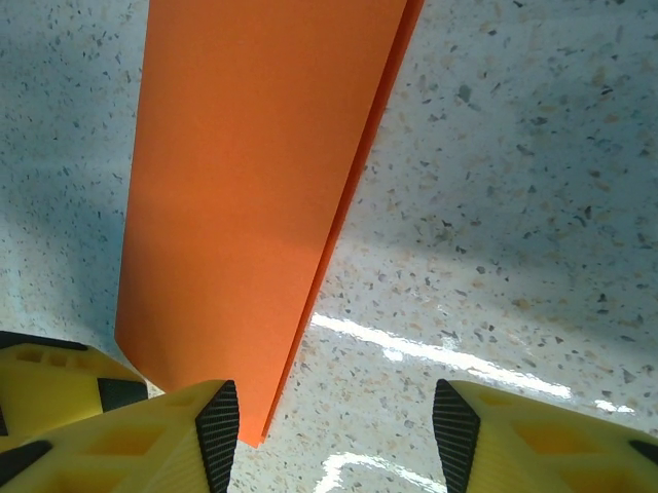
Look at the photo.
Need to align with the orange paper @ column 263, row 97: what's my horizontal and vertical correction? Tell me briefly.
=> Approximately 2.4 cm left and 5.9 cm up.
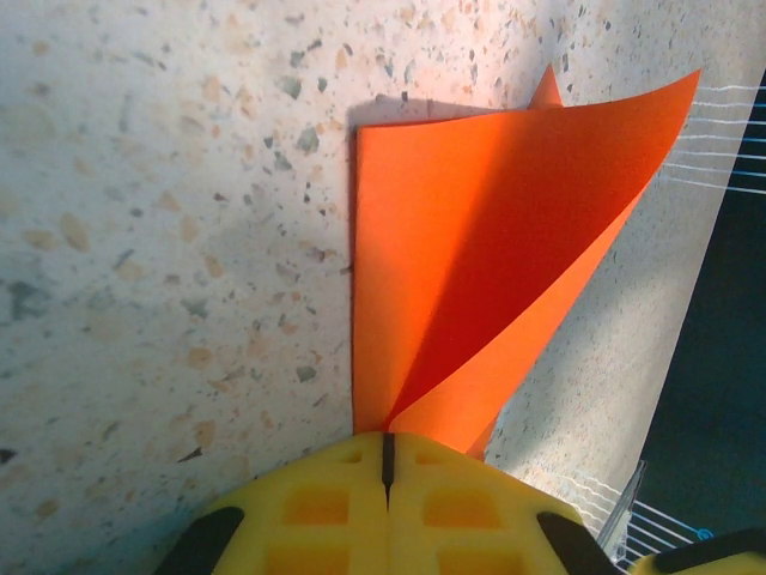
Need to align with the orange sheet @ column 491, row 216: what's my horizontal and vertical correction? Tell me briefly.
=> Approximately 2.0 cm right and 4.2 cm up.
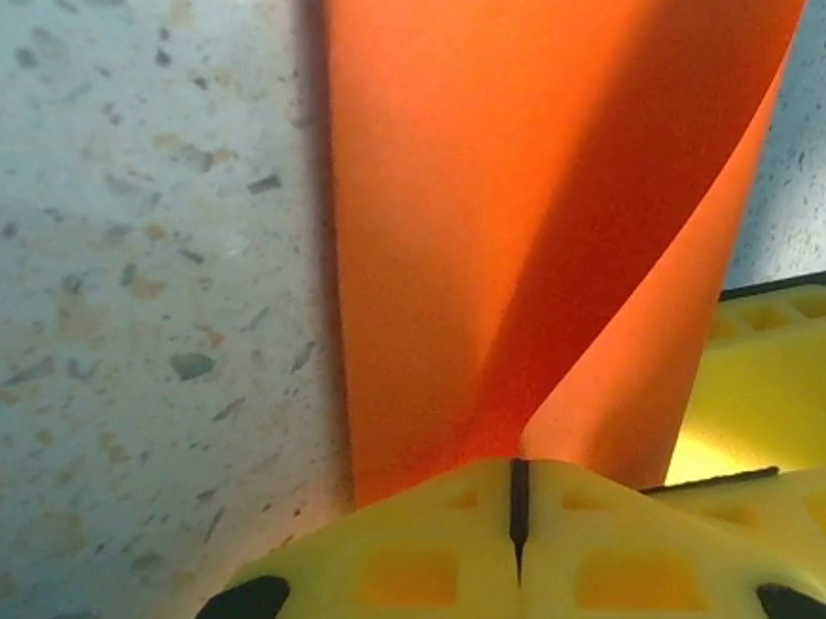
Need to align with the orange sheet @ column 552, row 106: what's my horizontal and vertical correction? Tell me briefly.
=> Approximately 0.3 cm right and 4.4 cm up.
